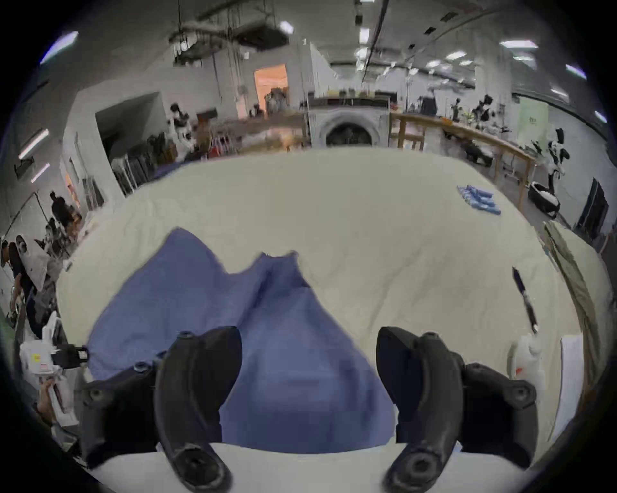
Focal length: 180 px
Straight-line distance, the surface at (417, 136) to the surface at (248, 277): 2602 millimeters.
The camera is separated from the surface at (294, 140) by 1681 millimeters.
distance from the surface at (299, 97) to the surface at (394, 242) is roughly 6598 millimeters
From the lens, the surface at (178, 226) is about 435 millimeters away.
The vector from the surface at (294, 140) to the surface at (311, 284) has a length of 1831 millimeters.
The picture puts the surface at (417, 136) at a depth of 1805 millimeters.
